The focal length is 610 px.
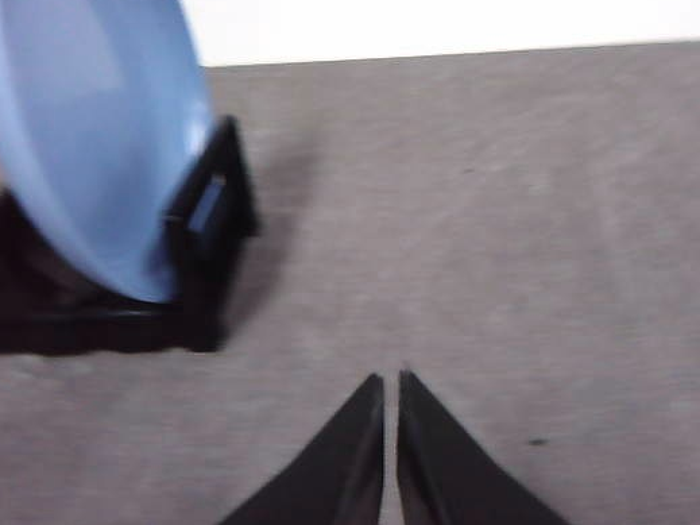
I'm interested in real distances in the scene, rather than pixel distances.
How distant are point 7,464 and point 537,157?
1.248 feet

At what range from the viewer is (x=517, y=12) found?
2.122 feet

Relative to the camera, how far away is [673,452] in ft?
0.781

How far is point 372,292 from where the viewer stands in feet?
1.112

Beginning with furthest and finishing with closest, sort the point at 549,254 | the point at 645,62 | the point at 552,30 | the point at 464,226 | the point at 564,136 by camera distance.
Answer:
1. the point at 552,30
2. the point at 645,62
3. the point at 564,136
4. the point at 464,226
5. the point at 549,254

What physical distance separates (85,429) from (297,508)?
232mm

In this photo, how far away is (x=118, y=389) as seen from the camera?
297 mm

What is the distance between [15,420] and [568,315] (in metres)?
0.267

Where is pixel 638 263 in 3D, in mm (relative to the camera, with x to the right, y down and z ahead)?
(164, 1, 338)

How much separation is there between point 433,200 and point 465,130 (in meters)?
0.120

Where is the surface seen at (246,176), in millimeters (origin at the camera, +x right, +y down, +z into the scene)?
(-64, -54, 382)

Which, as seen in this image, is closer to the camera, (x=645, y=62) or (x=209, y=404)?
(x=209, y=404)

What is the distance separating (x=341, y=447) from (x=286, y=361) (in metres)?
0.212

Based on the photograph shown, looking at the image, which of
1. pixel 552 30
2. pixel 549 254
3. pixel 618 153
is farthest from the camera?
pixel 552 30

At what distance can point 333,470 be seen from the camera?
0.279 feet

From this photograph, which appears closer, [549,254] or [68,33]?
[68,33]

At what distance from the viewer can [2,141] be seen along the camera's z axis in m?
0.214

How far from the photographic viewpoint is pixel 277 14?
26.12 inches

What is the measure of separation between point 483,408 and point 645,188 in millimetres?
230

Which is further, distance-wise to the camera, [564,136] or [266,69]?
[266,69]

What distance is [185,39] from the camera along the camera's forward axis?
0.371 metres

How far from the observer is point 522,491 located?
3.09 inches

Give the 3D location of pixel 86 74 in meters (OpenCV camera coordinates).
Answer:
(-0.127, -0.091, 0.302)
